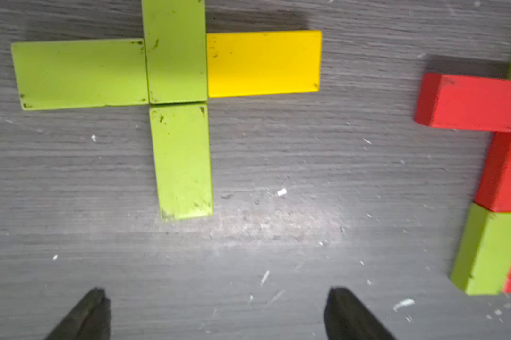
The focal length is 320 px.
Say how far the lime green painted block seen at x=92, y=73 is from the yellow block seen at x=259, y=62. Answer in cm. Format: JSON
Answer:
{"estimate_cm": 8.4}
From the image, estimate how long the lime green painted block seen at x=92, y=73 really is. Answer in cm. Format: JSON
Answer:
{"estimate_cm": 6.1}
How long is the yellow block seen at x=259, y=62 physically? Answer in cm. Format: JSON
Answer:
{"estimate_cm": 5.9}
